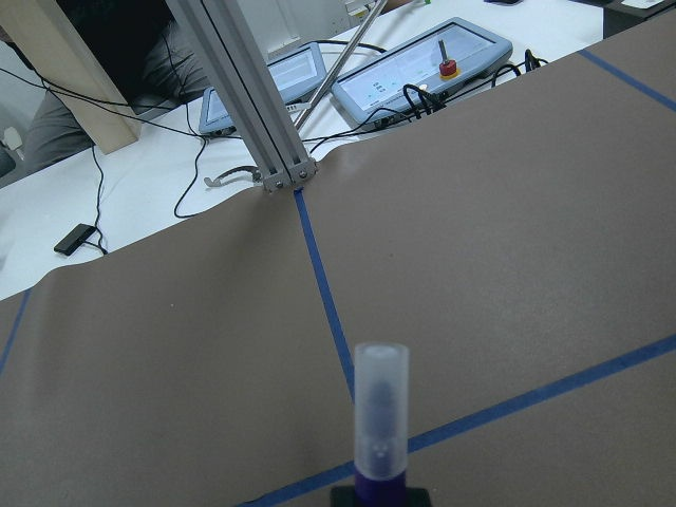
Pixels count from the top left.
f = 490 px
From the viewpoint of this photo, the spot at x=254, y=206 is 62.0 cm away.
The distance between the camera and the spot at x=228, y=431 comes out to 40.3 cm.
Measured from the camera, the closer of the spot at x=137, y=192 and the spot at x=6, y=407 is the spot at x=6, y=407.
When the spot at x=196, y=316 and the spot at x=63, y=26 are compared by distance to the camera, the closer is the spot at x=196, y=316.
From where the picture was taken, the spot at x=638, y=51 is about 57.4 cm away.
